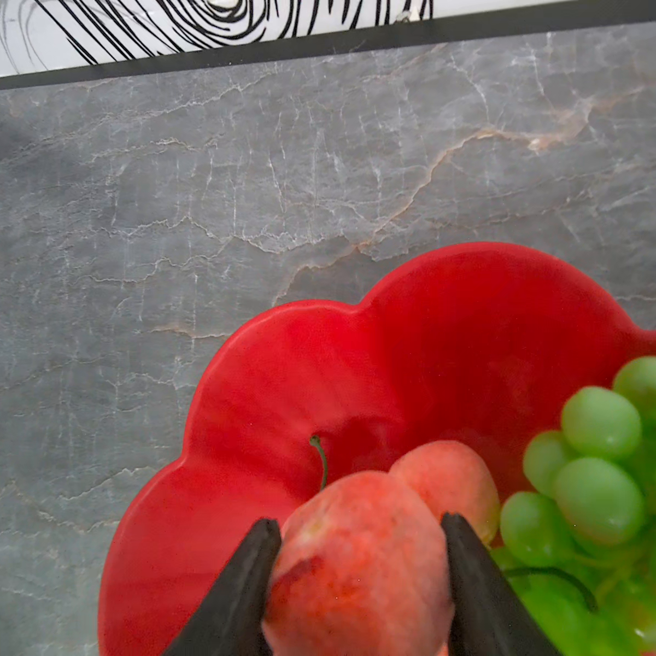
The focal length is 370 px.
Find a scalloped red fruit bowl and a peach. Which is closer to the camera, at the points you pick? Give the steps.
Scalloped red fruit bowl: pixel (475, 338), depth ≈ 14.1 cm
Peach: pixel (359, 597), depth ≈ 6.8 cm
Depths: 6.8 < 14.1
Answer: peach
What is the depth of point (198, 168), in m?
0.241
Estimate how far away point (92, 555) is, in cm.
20.5
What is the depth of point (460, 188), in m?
0.187
